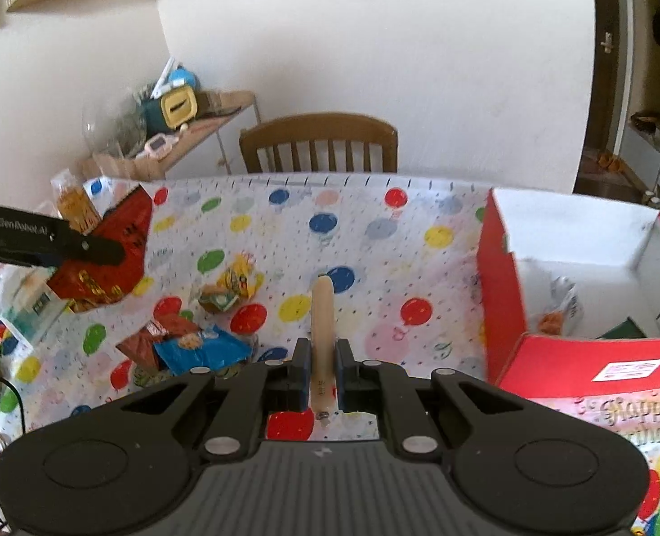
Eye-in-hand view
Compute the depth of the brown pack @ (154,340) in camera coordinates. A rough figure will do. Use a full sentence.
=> The camera sees the brown pack @ (154,340) at a depth of 31 cm.
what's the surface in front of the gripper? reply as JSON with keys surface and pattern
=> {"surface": "table with a tablecloth", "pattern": "colourful balloons on white"}
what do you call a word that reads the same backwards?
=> A palindrome
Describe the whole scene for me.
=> A black gripper is over a table in a room with plain white walls, with a pale rod-like piece upright between its jaws. Several shiny snack-type packets lie on the left, with another dark gripper by a red one, and an open red box with a white inside is on the right. Behind the table are a wooden chair and a cluttered cabinet.
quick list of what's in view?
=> Grippers, several colourful packets, a pale stick-like piece, an open red box with a few items in it, a table, a wooden chair and a cluttered cabinet.
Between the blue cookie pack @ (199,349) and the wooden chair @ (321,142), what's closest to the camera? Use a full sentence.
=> Of the blue cookie pack @ (199,349) and the wooden chair @ (321,142), the camera is closer to the blue cookie pack.
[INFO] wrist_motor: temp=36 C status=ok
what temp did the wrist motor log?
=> 36 C
